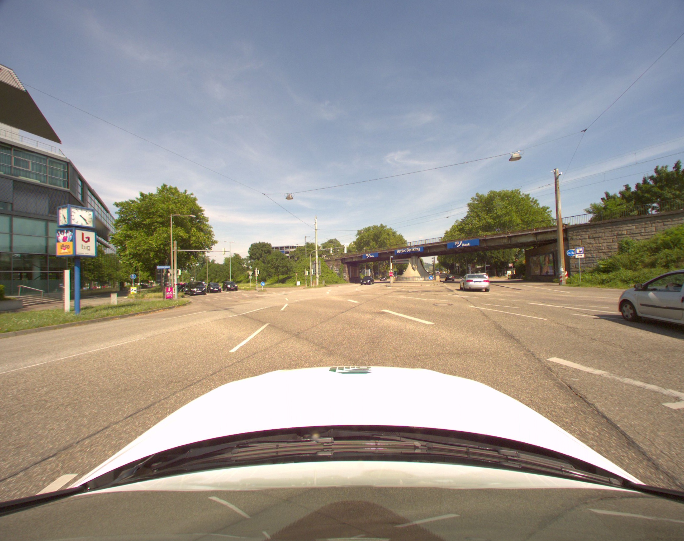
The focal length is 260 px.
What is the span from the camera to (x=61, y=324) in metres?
10.1

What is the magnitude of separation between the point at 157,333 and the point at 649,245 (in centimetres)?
3400

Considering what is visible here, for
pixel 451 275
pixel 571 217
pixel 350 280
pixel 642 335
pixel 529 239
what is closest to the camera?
pixel 642 335

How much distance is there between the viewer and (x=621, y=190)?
133ft

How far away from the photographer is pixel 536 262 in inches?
1414

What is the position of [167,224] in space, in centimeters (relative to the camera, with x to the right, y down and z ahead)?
(-2645, -642, 3766)

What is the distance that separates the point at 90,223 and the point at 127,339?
10.3 meters

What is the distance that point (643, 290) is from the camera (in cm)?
661

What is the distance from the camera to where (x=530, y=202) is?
61.9 metres

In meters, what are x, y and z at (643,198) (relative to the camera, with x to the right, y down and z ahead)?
(41.63, -9.76, 35.88)

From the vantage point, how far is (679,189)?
3253 centimetres

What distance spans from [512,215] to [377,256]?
3400 cm

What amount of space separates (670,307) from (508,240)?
32.2 meters

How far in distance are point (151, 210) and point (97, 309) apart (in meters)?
25.1

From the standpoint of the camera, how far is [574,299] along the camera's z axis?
12.0 m

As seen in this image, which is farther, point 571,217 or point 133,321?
point 571,217

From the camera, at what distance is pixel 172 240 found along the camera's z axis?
33525 mm

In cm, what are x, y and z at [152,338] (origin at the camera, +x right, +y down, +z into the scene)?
(-504, 178, 666)

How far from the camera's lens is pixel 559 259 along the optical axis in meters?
25.6

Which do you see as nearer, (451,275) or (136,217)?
(136,217)

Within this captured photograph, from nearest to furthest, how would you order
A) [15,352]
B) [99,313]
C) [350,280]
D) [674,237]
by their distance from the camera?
[15,352] → [99,313] → [674,237] → [350,280]

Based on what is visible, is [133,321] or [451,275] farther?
[451,275]

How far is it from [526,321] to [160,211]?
129ft
